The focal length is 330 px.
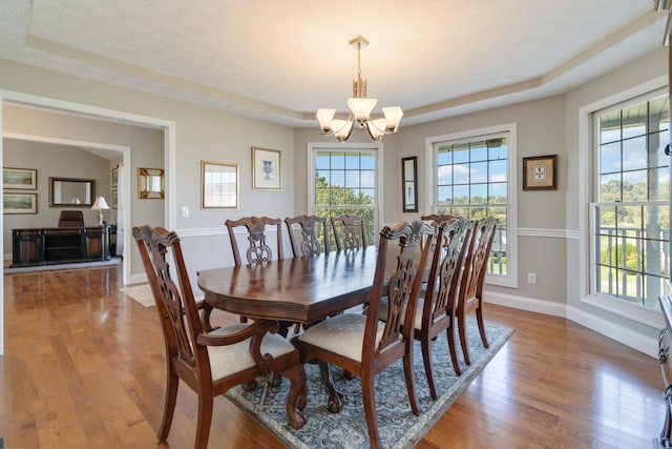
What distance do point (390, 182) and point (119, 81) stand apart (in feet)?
11.3

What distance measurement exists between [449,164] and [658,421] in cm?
330

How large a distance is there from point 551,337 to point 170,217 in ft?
13.2

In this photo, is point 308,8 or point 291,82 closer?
point 308,8

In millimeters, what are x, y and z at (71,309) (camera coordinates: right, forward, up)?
(-3065, 3869, -987)

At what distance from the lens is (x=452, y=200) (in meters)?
4.48

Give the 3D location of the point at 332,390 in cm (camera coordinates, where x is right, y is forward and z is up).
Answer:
(-2, 187, -93)

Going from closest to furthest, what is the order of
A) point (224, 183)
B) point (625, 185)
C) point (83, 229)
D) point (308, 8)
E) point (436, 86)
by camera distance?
point (308, 8), point (625, 185), point (436, 86), point (224, 183), point (83, 229)

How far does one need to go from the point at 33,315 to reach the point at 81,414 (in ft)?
8.37

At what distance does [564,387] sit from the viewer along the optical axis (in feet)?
6.93

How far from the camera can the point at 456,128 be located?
4324 millimetres

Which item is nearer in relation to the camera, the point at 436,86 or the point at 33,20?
the point at 33,20

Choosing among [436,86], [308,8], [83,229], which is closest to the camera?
[308,8]

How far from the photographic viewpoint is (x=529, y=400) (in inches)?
78.1

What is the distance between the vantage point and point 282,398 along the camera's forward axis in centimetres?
200

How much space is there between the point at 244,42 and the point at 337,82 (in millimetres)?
1122

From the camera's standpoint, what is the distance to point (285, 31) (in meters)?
2.43

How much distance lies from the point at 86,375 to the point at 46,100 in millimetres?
2346

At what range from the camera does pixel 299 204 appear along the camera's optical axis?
4.96m

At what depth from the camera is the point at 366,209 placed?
5012 mm

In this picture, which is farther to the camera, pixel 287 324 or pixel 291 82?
pixel 291 82

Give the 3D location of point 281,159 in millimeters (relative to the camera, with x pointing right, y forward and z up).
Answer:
(-778, 4797, 937)

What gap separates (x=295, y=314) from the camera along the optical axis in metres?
1.46
